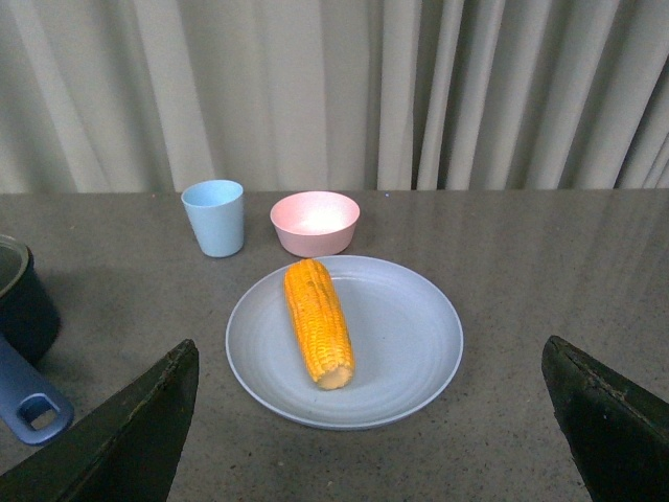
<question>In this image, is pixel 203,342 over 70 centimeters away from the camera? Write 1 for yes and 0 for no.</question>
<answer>0</answer>
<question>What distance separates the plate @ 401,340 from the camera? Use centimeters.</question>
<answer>Roughly 40.9 centimeters</answer>
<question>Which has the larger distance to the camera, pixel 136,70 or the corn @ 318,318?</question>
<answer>Pixel 136,70</answer>
